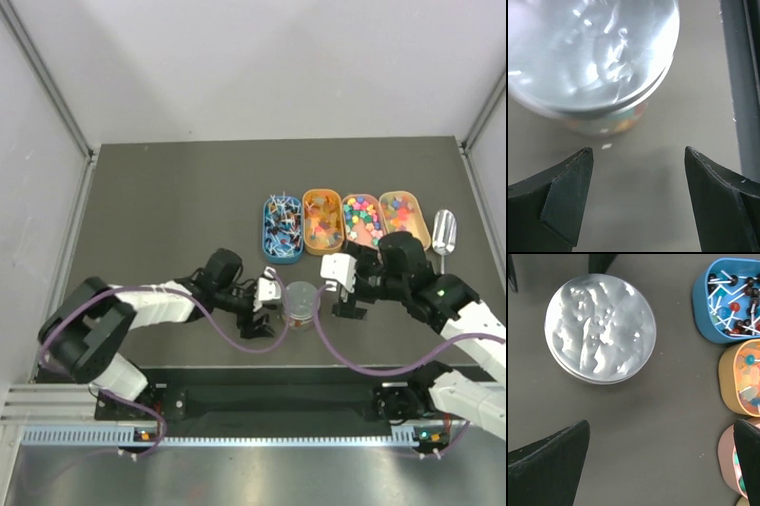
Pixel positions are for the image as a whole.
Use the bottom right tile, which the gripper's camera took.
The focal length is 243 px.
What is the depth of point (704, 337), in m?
0.335
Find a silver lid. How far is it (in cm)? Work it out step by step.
Location: (600, 327)
Edge pixels: (545, 318), (655, 339)
Span in the image = sqrt((655 - 545)^2 + (339 - 318)^2) = 112 px
Actual span ≈ 8.3 cm
Depth = focal length * actual span / span in the image = 243 * 8.3 / 112 = 18.0 cm
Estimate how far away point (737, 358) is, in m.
0.338
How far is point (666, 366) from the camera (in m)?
0.314
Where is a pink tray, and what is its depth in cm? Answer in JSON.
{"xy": [727, 456], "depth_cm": 32.0}
